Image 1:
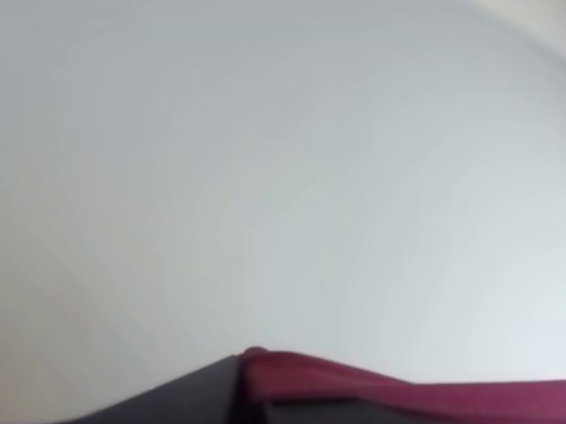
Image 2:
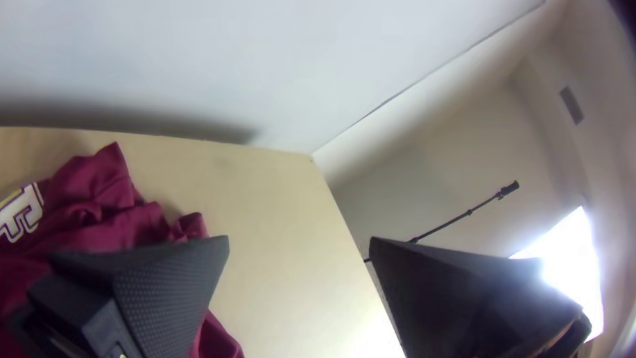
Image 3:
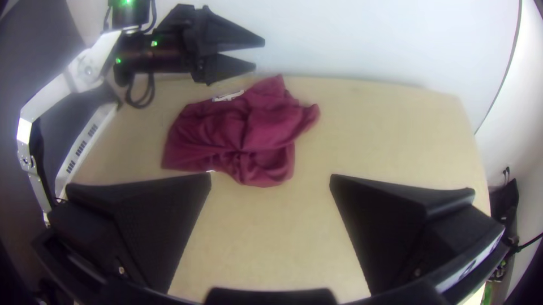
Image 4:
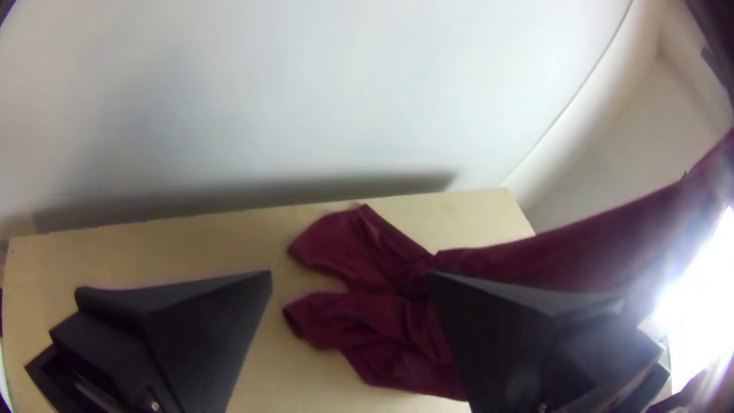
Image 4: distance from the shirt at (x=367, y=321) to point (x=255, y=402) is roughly 17.6 cm
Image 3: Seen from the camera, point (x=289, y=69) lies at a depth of 62.0 cm.
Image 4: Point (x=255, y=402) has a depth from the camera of 22.8 cm.
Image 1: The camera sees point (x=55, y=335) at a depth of 51.9 cm.
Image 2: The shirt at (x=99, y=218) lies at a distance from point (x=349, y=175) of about 153.6 cm.
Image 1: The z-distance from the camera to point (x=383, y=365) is 63.0 cm.
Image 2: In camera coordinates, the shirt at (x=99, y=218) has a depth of 14.0 cm.
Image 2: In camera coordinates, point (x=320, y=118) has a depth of 71.7 cm.
